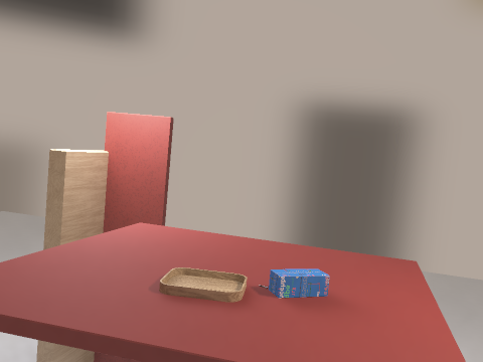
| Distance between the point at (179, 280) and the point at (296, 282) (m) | 0.258 |
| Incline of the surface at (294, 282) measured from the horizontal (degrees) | 89 |
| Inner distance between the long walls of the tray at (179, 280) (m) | 0.134 |
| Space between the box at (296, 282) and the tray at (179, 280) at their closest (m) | 0.050 |
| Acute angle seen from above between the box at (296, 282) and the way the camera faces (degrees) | 70 |
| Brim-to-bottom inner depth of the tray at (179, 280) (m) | 0.017 |
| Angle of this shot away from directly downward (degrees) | 86 |
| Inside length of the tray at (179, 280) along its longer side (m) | 0.165 |
